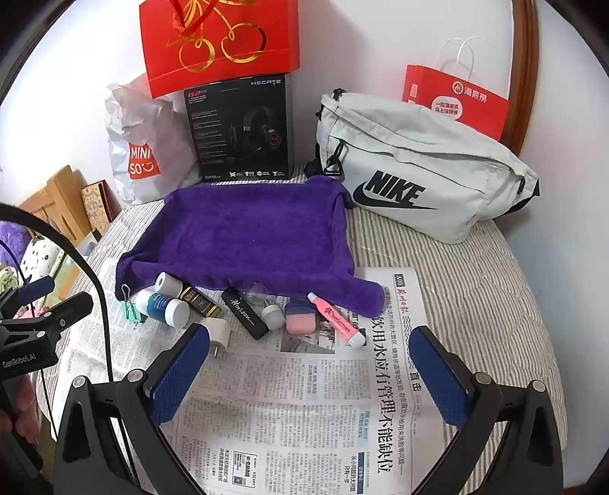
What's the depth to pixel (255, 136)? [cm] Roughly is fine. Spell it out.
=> Forty-two centimetres
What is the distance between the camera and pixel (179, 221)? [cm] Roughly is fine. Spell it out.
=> Thirty-nine centimetres
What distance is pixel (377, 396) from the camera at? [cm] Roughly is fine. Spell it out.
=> Twenty centimetres
